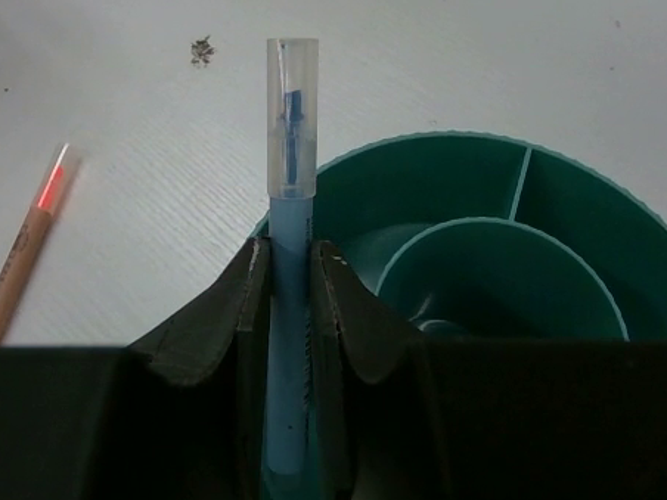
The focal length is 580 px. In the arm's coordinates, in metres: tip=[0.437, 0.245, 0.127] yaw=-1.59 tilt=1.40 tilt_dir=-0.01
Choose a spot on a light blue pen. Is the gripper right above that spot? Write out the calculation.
Light blue pen: at (291, 189)
Spot straight below the gripper: (288, 252)
Gap right in the image ≈ 0.002 m
Gap up in the image ≈ 0.009 m
Image right, in the arm's axes = (cos(yaw), sin(yaw)) = (cos(-1.59), sin(-1.59)) = (-0.019, -1.000)
Image up, in the arm's axes = (-sin(yaw), cos(yaw)) = (1.000, -0.019)
Move = gap right × image right + gap up × image up = 0.002 × (-0.019, -1.000) + 0.009 × (1.000, -0.019) = (0.009, -0.002) m
New position = tip + move = (0.437, 0.245) + (0.009, -0.002) = (0.446, 0.243) m
Distance to move = √(0.009² + (-0.002)²) = 0.009 m
Lined up (within 0.02 m)? 0.009 < 0.02, so yes
